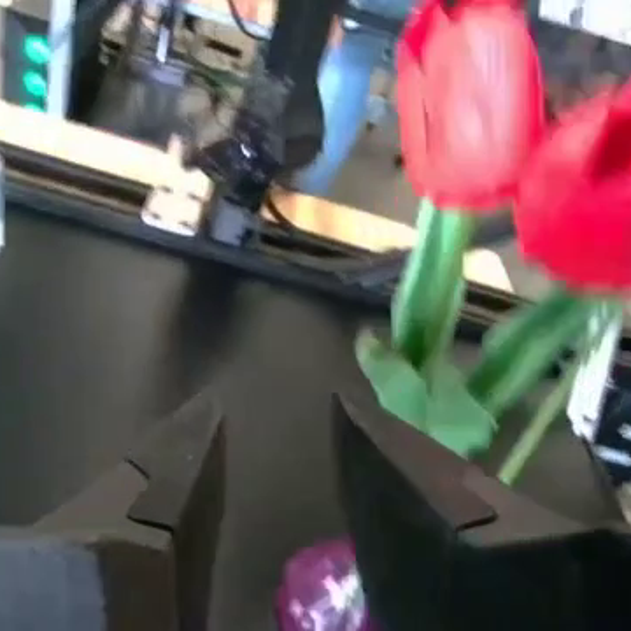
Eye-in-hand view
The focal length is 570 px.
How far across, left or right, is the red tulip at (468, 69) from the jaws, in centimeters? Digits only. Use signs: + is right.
4.0
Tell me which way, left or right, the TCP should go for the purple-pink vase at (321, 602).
right
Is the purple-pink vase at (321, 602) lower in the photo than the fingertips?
yes
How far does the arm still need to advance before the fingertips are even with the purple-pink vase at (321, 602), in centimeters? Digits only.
13.7
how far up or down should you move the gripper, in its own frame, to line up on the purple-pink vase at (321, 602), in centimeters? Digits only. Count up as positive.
-19.0
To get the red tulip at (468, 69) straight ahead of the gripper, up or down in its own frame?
up
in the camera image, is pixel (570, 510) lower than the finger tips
yes
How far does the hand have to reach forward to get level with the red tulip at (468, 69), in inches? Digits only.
1.4
